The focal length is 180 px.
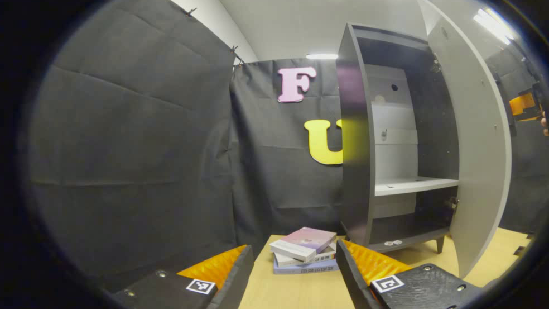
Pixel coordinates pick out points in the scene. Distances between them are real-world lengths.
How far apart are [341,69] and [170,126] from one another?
820 millimetres

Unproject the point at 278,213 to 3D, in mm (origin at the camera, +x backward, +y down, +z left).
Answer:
(-1023, 402, -17)

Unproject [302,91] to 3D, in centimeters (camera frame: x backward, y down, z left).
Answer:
(-122.8, -52.9, -20.2)

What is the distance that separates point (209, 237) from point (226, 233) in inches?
5.46

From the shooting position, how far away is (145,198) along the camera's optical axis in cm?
53.4

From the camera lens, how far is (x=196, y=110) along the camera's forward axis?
88.2cm

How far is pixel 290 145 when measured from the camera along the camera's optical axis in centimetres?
111.0

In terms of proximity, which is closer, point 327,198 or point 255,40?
point 327,198

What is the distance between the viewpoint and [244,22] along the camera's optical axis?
196.2cm

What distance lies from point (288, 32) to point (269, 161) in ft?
8.29

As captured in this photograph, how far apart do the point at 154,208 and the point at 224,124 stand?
0.73 metres

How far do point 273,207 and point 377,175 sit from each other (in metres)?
0.63

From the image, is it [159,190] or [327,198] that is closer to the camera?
[159,190]

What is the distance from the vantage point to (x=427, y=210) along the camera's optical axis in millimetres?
529

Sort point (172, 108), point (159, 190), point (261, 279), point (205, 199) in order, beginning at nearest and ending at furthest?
point (261, 279) → point (159, 190) → point (172, 108) → point (205, 199)

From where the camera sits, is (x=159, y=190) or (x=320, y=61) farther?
(x=320, y=61)

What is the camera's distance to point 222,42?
3.615 ft

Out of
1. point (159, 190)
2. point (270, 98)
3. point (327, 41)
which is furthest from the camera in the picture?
point (327, 41)

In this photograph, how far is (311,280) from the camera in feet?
1.45

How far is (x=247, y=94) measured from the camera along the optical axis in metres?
1.24

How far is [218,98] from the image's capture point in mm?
1088

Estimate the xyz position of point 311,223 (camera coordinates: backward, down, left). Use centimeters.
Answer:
(-98.0, 46.9, -21.1)

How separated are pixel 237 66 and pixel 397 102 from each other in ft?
4.16
